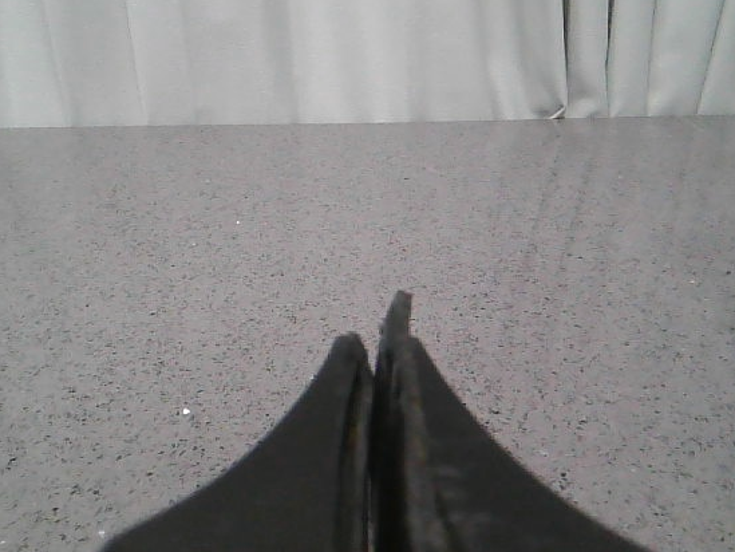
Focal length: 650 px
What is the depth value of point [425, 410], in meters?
0.092 m
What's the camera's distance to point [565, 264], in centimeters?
51.0 cm
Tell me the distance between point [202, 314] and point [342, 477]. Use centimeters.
39.7 cm
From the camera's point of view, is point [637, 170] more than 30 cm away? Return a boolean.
true
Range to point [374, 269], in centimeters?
50.5 cm
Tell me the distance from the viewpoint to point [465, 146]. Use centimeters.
74.4 cm
